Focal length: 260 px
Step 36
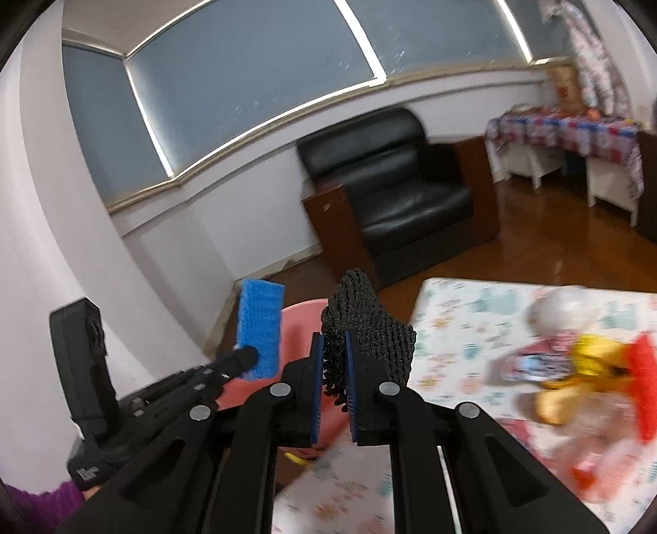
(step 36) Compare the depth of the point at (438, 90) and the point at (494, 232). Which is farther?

The point at (438, 90), it's more distant.

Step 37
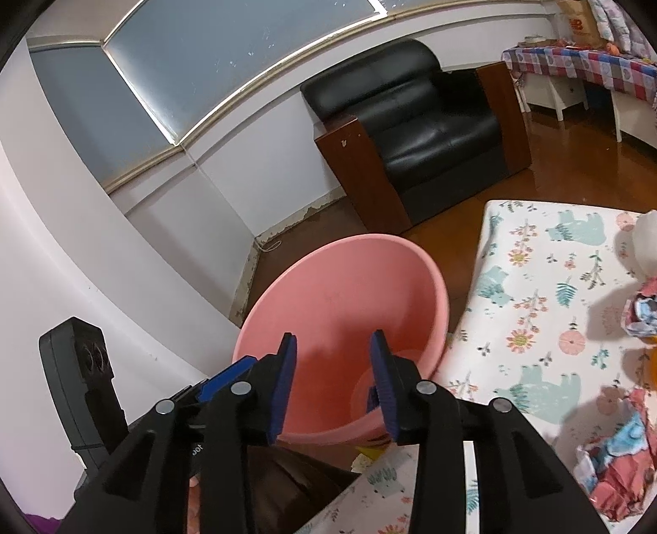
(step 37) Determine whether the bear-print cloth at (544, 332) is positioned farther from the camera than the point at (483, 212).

no

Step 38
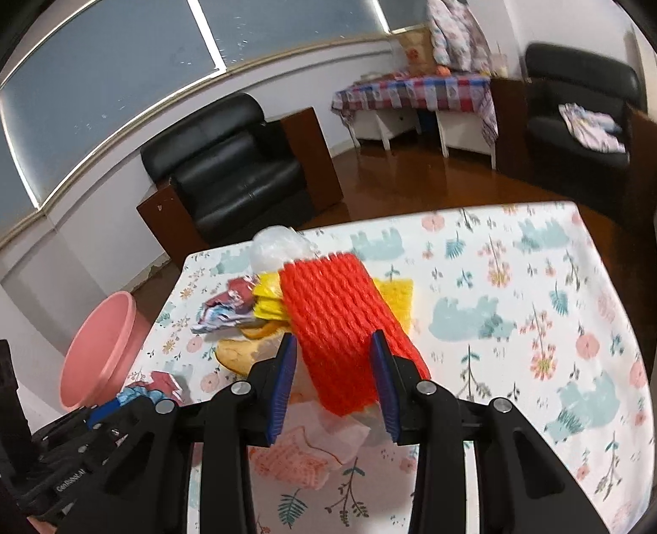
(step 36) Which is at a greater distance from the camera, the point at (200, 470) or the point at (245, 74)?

The point at (245, 74), it's more distant.

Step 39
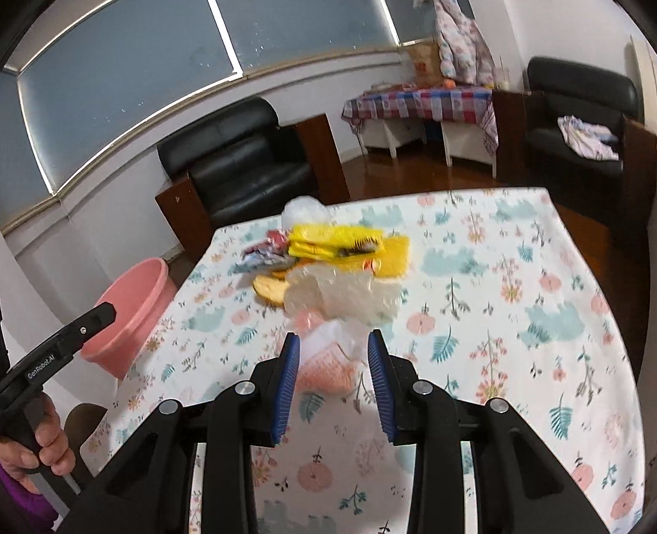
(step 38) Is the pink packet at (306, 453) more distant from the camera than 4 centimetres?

yes

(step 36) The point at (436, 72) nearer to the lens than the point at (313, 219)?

no

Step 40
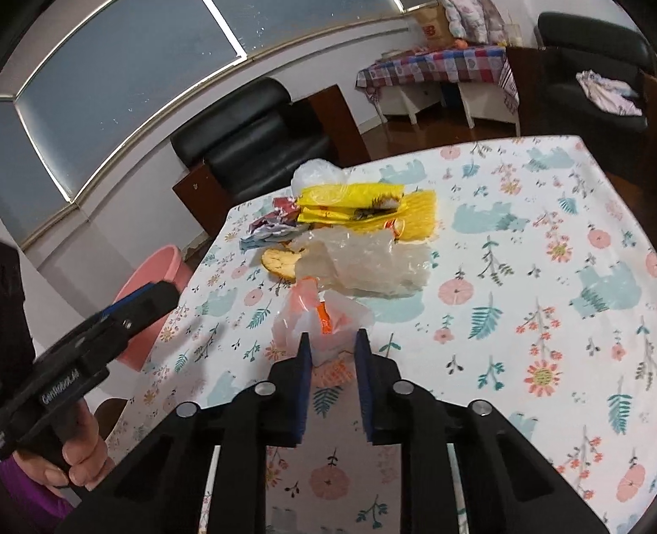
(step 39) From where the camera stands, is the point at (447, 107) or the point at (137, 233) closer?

The nearer one is the point at (447, 107).

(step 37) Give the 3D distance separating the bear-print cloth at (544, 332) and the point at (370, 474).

It's about 16.4 centimetres.

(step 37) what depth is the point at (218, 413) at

Around 6.3 centimetres.

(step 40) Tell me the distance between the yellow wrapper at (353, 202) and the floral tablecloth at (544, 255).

15.4 centimetres

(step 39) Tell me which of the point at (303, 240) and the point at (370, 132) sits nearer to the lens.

Going with the point at (303, 240).

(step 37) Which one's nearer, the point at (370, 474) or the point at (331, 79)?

The point at (370, 474) is closest.

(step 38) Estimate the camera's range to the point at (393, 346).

About 12.3 centimetres.

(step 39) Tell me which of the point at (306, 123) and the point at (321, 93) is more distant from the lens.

I'd go with the point at (321, 93).

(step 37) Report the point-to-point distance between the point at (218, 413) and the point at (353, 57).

Somewhere around 167.7 centimetres.

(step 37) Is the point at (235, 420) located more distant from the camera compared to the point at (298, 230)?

no

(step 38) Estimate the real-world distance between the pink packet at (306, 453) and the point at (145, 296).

Close to 180.8 centimetres.

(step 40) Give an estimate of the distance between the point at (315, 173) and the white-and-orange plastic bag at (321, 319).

Roughly 17.7 centimetres.

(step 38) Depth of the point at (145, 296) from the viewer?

That's 143.2 centimetres.

